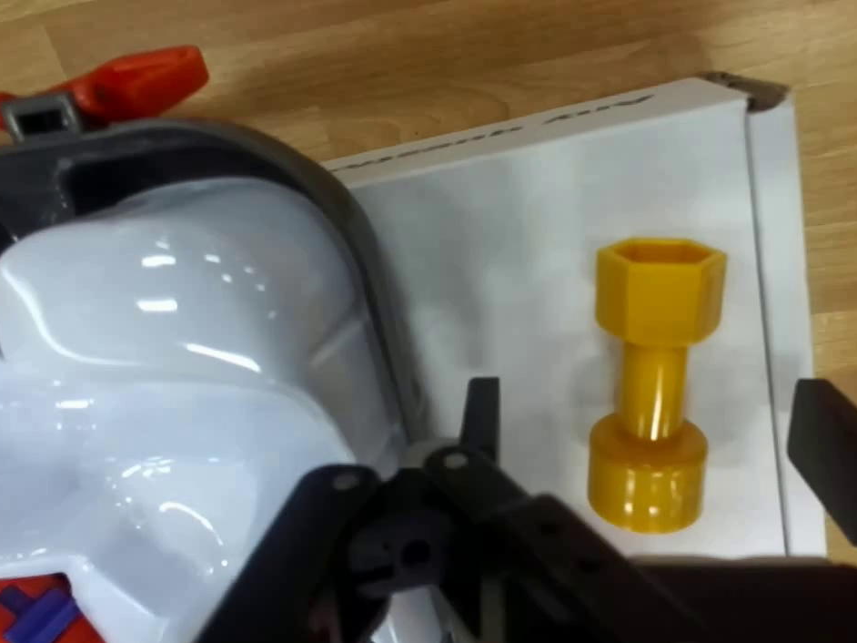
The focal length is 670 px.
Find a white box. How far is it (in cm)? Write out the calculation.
Location: (528, 218)
Opposite edges: (414, 345), (809, 311)
Size in pixels = √((809 - 414)² + (345 - 311)²) = 396 px
Real size ≈ 10.2 cm
Distance = focal length × real size / size in pixels = 670 × 10.2 / 396 = 17.3 cm
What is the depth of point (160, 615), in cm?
18.9
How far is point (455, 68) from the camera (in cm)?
26.6
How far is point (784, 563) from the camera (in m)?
0.097
